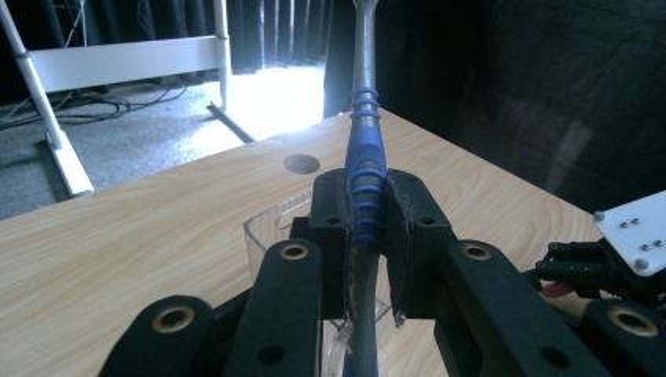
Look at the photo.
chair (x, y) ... Not in this picture
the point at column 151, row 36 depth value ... 179.3 centimetres
